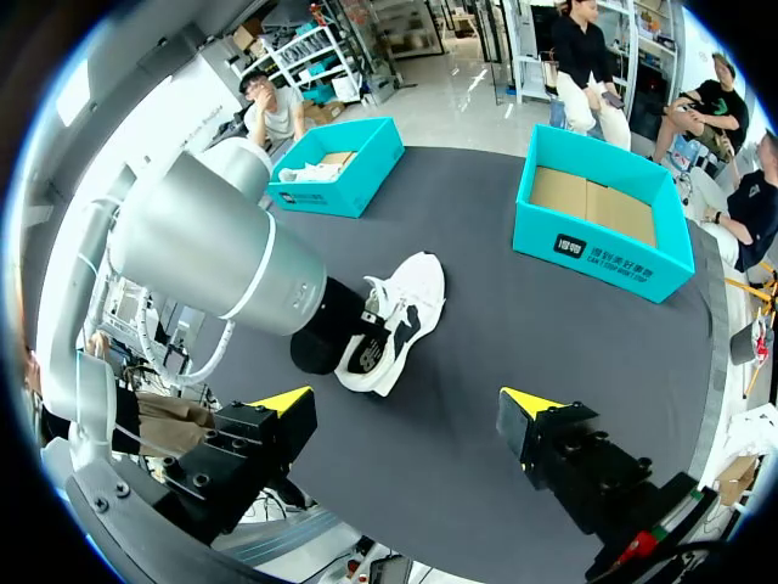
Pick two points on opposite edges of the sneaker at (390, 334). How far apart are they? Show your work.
Actual size ~ 26.4 cm
Edge pixels: (372, 391), (416, 254)
Size in the image = sqrt((416 - 372)**2 + (391 - 254)**2) = 144 px
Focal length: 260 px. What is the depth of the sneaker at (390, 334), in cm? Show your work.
Depth = focal length * actual size / size in the image = 260 * 26.4 / 144 = 47.7 cm
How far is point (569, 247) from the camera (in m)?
0.389
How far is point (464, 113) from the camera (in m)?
2.049
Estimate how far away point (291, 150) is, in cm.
72.1
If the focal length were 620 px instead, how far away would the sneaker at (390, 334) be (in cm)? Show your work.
Depth = focal length * actual size / size in the image = 620 * 26.4 / 144 = 113.7 cm
